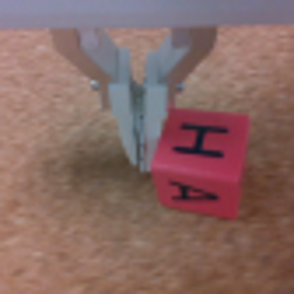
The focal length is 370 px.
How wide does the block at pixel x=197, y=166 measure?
3.4 cm wide.
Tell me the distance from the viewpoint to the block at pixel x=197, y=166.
I'd estimate 14.3 cm.
